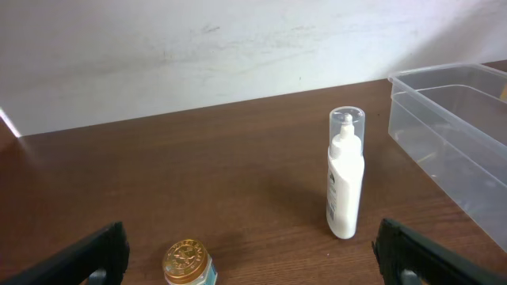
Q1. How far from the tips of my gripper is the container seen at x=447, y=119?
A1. Around 280 mm

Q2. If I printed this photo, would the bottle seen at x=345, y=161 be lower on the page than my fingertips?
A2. No

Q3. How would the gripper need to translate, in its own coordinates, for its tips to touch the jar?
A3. 57 mm to the left, 117 mm down, 82 mm forward

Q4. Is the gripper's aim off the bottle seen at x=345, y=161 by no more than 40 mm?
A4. No

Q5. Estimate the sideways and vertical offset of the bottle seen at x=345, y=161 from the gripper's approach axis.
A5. 81 mm to the right, 41 mm down

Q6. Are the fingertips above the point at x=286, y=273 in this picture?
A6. Yes

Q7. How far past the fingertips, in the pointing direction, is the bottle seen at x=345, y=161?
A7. Around 125 mm

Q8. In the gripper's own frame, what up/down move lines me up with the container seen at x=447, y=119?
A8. 25 mm down

